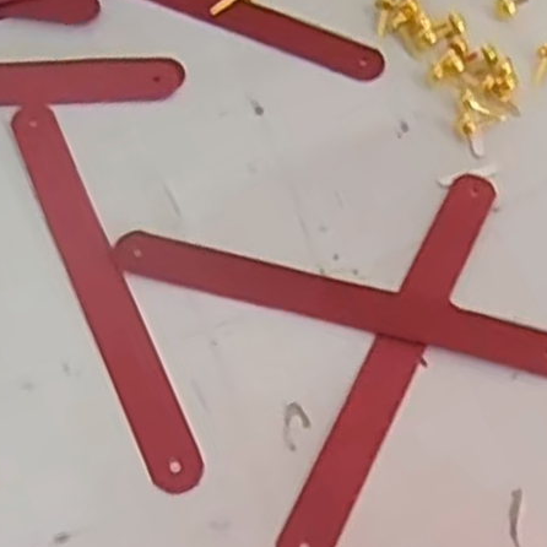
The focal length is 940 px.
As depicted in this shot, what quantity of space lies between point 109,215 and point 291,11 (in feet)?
0.326

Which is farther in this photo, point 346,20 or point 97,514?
point 346,20

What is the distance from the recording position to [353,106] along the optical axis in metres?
0.304

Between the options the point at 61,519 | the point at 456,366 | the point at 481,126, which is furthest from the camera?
the point at 481,126

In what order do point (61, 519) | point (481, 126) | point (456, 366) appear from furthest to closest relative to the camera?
point (481, 126)
point (456, 366)
point (61, 519)

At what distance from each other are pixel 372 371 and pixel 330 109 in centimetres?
9.1

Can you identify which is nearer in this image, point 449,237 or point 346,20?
point 449,237

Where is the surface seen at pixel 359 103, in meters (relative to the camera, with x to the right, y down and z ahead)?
(0.028, -0.055, 0.304)

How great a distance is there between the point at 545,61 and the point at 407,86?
47 mm

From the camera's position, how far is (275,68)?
1.015ft

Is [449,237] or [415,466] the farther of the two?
[449,237]

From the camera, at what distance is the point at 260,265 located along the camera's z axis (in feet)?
0.899

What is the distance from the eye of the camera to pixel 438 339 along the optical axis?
26.4cm

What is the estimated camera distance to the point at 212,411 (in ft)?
0.828

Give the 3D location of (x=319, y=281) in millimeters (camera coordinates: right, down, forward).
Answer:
(13, 2, 272)

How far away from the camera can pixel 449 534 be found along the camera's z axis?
9.42 inches

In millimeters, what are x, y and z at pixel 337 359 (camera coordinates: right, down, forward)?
(18, 24, 260)

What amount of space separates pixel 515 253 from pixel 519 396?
0.046 m

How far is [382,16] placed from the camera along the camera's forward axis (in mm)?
318

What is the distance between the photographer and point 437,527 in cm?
24.0

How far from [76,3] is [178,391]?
14.3 cm

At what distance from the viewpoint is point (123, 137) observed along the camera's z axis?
29.4 centimetres

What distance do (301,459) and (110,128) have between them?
0.121 metres
